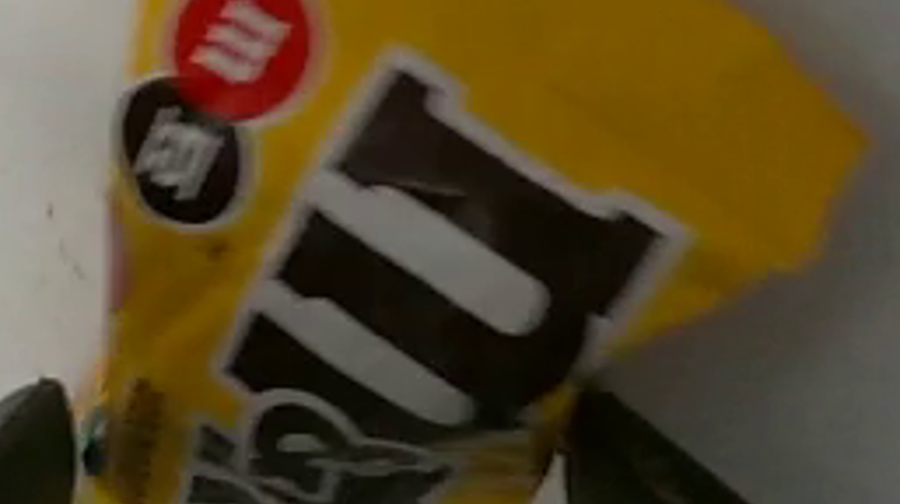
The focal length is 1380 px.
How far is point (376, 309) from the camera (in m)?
0.12
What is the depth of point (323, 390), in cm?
12.5
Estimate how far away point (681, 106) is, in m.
0.11
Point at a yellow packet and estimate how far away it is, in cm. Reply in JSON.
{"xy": [439, 148], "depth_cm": 10.8}
